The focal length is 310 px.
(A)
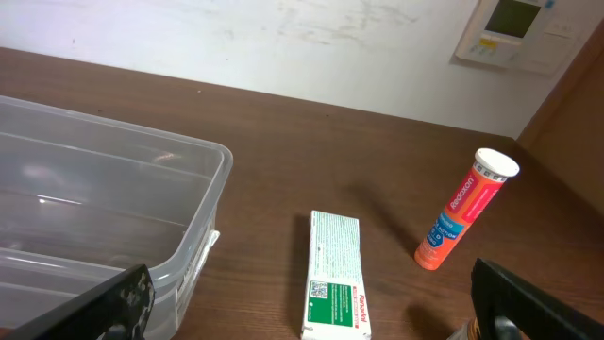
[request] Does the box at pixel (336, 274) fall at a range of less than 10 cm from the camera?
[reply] nope
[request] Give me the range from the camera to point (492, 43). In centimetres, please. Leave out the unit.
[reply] 56.6
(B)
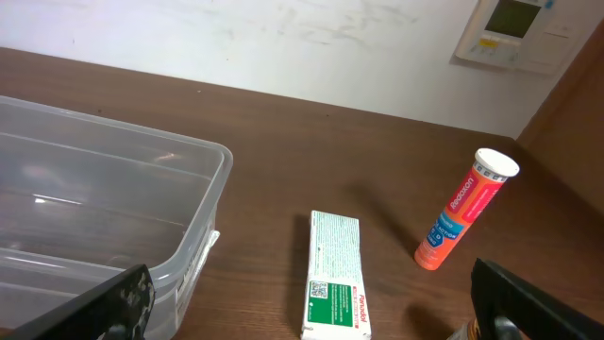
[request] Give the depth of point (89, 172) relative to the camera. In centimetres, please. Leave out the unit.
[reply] 26.7
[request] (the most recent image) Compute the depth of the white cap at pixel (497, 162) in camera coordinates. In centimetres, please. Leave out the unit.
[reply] 24.8
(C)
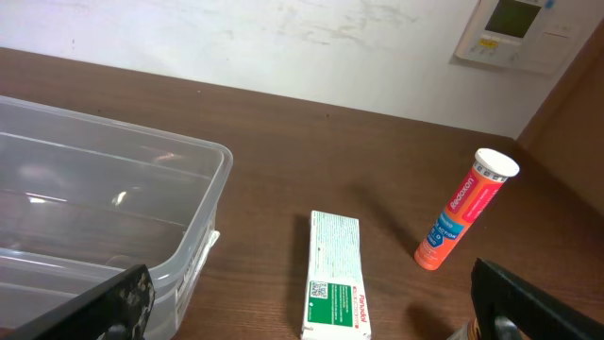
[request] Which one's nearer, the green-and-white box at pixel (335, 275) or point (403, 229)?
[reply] green-and-white box at pixel (335, 275)
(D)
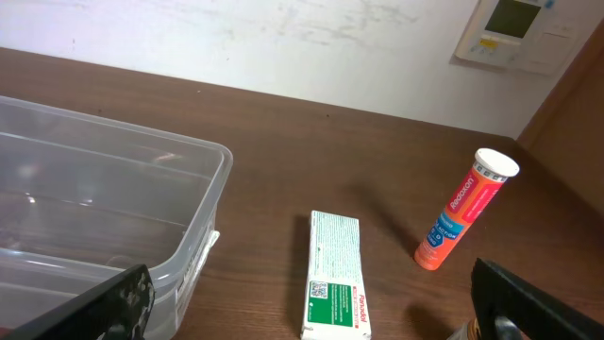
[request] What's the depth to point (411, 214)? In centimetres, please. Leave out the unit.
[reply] 39.3
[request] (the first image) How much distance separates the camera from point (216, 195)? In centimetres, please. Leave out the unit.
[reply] 20.8
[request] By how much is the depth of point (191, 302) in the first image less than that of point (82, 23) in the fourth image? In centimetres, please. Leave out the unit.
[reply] 27.0
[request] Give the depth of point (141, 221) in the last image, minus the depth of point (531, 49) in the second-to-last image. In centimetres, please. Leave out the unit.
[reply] -28.5
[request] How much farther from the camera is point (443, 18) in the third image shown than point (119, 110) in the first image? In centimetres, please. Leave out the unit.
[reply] 9.4
